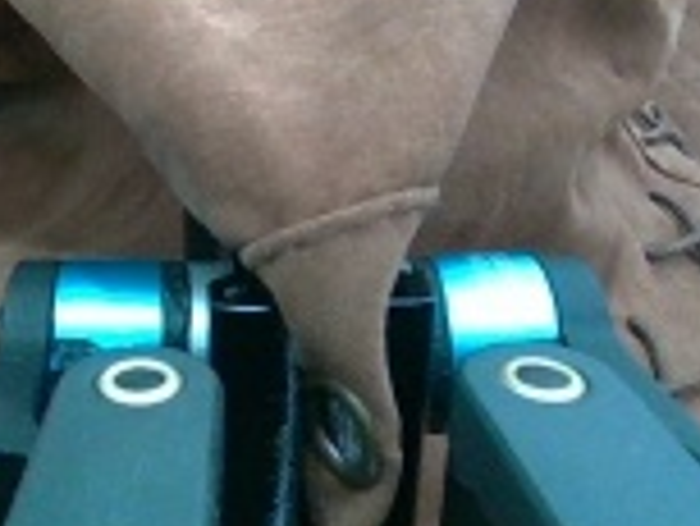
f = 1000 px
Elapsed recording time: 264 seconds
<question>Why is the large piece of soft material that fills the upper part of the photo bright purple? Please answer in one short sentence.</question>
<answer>The material is not bright purple; it is brown.</answer>
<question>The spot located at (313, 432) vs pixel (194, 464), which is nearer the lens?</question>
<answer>Pixel (194, 464).</answer>
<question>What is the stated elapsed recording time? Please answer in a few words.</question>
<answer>264 seconds.</answer>
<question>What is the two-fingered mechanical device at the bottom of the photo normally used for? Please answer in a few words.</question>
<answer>Grasping and holding objects.</answer>
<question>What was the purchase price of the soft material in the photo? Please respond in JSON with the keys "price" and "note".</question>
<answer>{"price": null, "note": "The purchase price cannot be determined from the photo."}</answer>
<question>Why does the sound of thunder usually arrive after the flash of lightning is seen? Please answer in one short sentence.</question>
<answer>Light travels through air much faster than sound does.</answer>
